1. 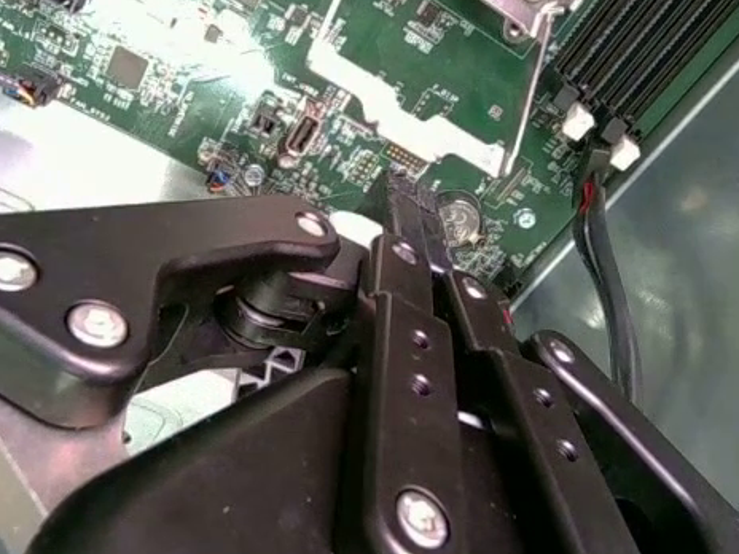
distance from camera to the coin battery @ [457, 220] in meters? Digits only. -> 0.23
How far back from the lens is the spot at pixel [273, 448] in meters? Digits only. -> 0.07
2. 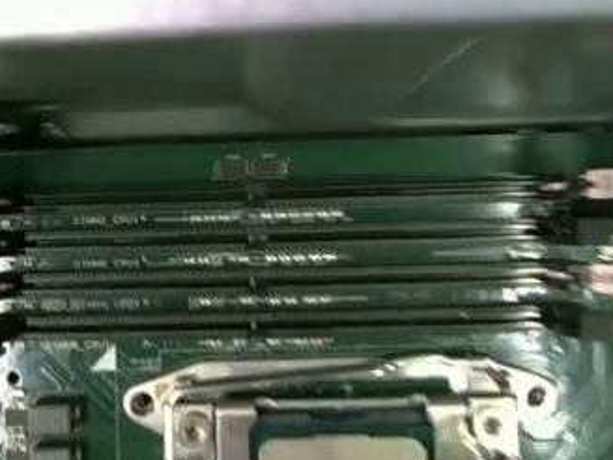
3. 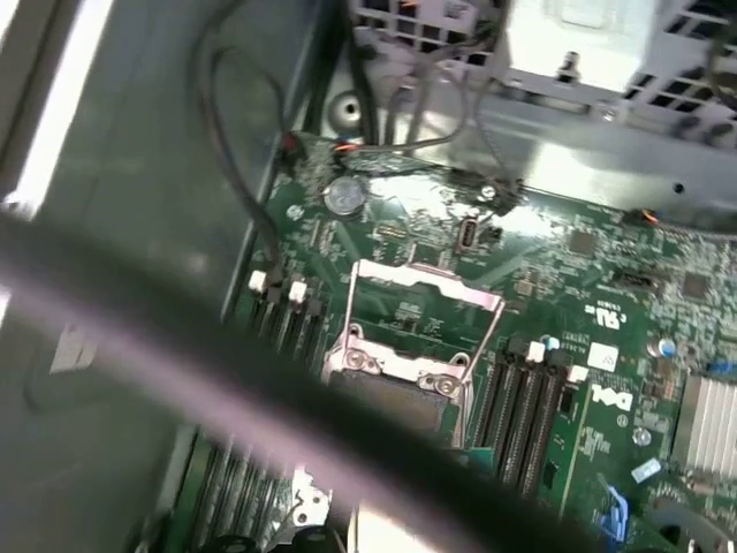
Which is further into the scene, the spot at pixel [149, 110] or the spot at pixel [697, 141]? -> spot at pixel [697, 141]
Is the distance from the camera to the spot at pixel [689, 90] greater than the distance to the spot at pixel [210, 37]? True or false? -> True
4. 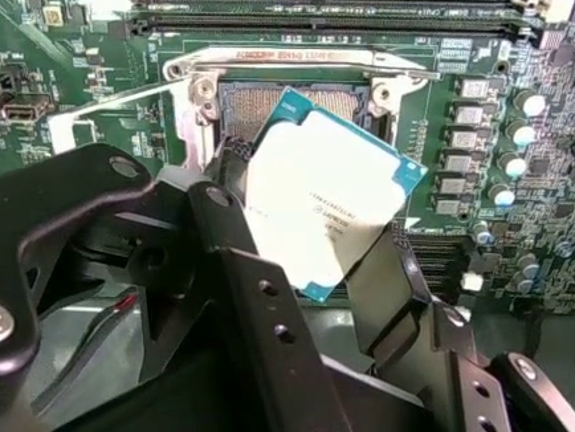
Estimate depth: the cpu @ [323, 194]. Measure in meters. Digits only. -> 0.15
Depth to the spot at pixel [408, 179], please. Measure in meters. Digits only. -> 0.15
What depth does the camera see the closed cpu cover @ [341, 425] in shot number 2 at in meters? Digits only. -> 0.18
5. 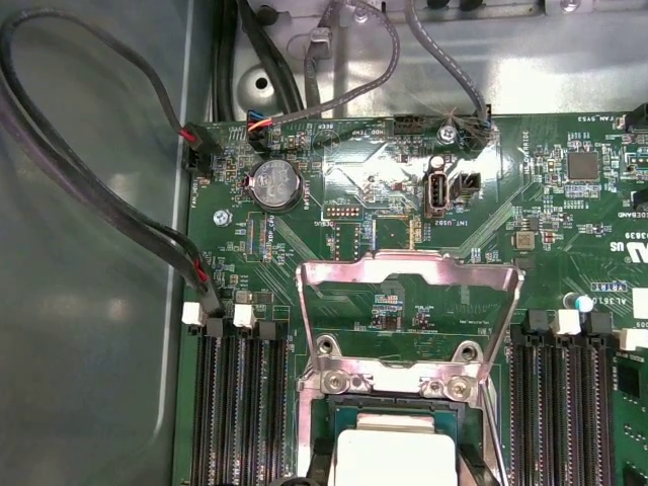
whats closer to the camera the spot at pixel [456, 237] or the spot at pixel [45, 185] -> spot at pixel [45, 185]
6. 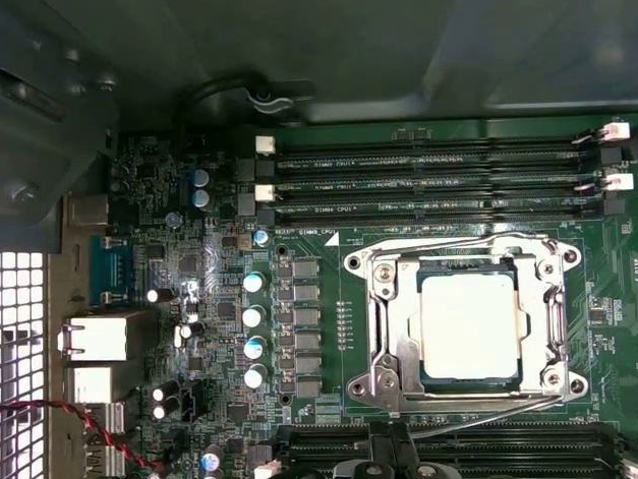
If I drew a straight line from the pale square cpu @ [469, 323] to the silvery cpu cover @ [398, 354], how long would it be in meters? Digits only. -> 0.03
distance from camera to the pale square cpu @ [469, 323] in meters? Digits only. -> 0.17
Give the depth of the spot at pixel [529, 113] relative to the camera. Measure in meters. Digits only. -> 0.18
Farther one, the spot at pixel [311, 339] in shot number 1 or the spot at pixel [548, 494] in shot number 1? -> spot at pixel [311, 339] in shot number 1
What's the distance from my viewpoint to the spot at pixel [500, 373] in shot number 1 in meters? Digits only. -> 0.10
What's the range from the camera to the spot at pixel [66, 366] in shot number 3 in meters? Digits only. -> 0.13
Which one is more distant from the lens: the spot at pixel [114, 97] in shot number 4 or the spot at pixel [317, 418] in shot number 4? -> spot at pixel [114, 97] in shot number 4
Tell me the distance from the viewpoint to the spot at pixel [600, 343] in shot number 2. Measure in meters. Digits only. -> 0.19
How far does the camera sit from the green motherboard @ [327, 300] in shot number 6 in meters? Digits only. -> 0.18
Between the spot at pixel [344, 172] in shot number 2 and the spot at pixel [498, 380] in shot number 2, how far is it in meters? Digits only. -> 0.06
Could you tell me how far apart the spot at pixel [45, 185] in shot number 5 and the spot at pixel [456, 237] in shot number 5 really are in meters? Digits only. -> 0.14
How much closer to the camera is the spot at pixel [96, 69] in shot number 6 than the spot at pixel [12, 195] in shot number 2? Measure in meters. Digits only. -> 0.05
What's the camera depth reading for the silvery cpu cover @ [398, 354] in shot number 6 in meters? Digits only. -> 0.17
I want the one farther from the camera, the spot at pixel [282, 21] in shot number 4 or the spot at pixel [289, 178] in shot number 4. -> spot at pixel [282, 21] in shot number 4
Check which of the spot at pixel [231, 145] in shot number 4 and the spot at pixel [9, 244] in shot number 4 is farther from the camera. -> spot at pixel [231, 145] in shot number 4
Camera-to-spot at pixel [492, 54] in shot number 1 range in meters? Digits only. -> 0.20
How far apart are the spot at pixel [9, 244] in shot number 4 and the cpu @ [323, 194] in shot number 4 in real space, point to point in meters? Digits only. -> 0.09
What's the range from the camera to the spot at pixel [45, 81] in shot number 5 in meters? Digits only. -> 0.10
